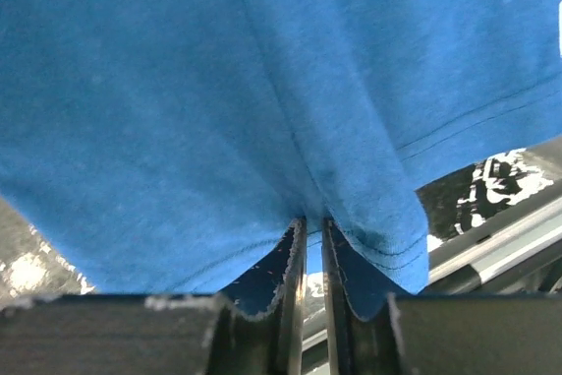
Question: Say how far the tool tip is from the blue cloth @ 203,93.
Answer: Approx. 6.4 centimetres

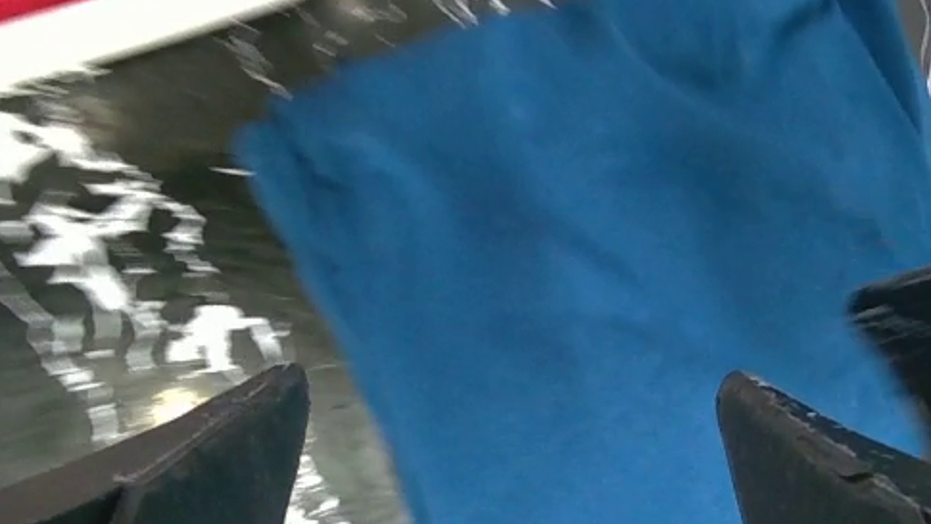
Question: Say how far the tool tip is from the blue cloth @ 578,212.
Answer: Approx. 11.7 centimetres

